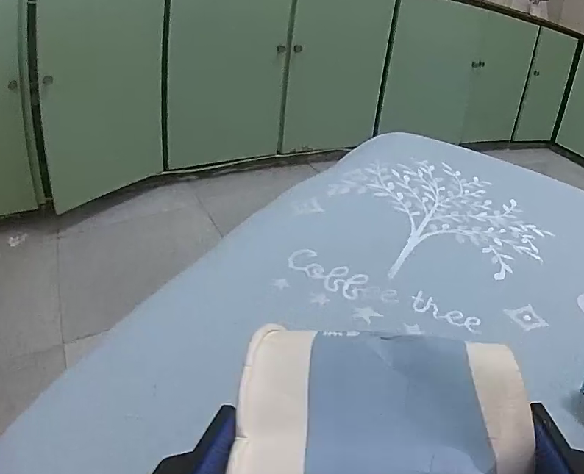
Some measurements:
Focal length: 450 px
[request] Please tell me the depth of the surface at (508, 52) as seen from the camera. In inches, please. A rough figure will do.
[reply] 74 in from the camera.
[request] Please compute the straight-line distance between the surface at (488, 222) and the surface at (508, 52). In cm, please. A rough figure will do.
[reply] Looks like 195 cm.
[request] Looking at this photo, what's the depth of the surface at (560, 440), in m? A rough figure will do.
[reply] About 0.08 m from the camera.
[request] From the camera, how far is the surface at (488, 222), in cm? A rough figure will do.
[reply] Approximately 37 cm.
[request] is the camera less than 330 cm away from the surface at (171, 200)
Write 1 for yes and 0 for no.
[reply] 1
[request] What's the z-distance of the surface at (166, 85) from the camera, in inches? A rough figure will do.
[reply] The camera is 55 in from the surface at (166, 85).
